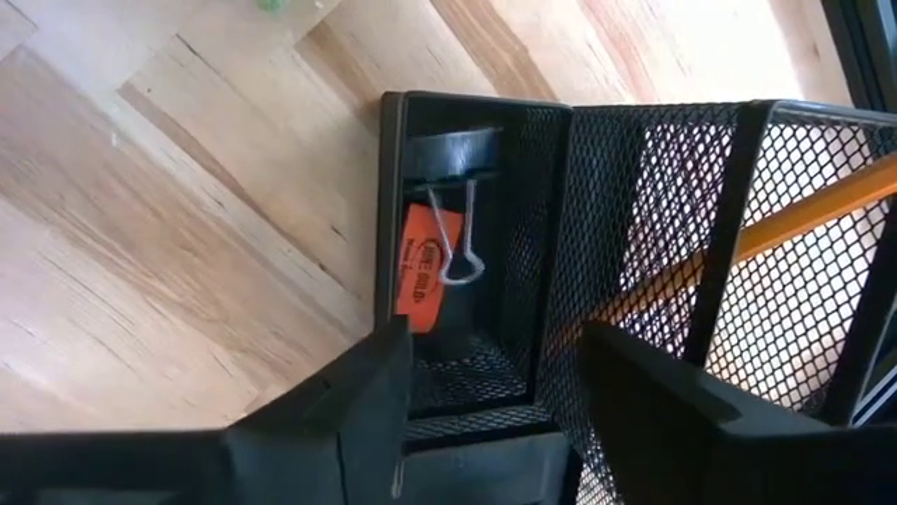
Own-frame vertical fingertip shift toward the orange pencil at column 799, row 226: up
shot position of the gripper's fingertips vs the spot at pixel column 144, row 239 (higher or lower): lower
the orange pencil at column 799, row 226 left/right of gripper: right
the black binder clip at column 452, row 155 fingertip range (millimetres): 74
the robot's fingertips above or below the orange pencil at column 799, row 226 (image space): below
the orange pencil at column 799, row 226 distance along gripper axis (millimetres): 9
